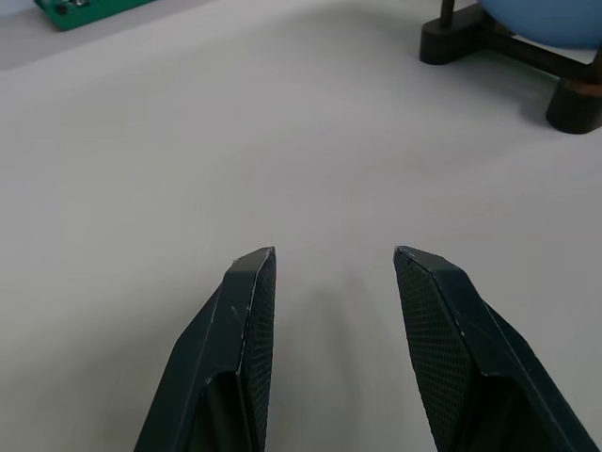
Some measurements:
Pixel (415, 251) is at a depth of 9.7 cm.
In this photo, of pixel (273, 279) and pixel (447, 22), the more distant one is pixel (447, 22).
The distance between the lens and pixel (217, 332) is 6.5 cm.
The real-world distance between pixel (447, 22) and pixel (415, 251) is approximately 20.1 cm.
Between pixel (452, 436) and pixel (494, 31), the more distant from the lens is pixel (494, 31).
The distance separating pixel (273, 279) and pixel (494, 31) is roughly 22.2 cm.
